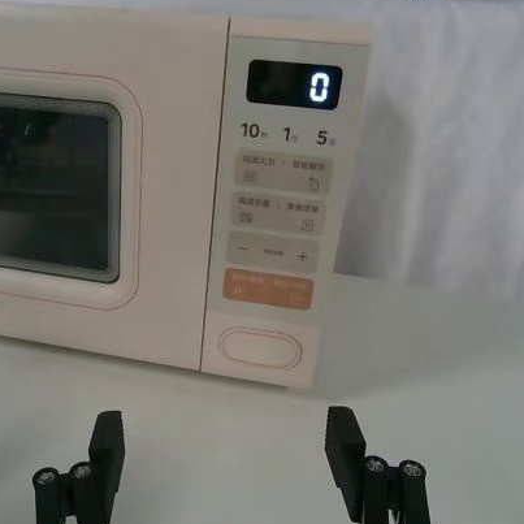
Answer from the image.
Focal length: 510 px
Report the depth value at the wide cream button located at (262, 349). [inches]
About 14.1 inches
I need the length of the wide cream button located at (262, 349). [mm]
About 58 millimeters
